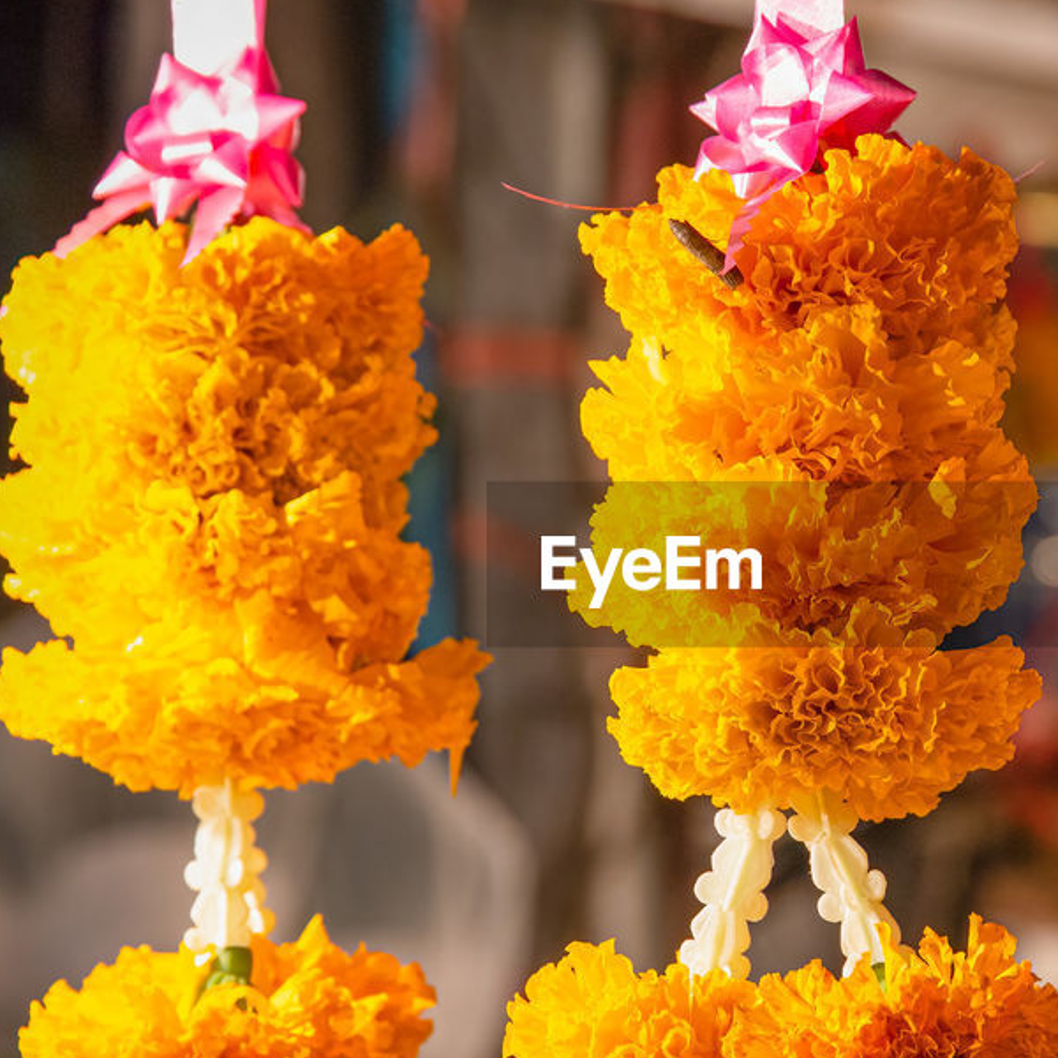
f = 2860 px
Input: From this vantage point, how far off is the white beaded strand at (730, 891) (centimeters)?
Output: 45.4 centimeters
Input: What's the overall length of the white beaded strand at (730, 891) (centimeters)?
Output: 2.7 centimeters
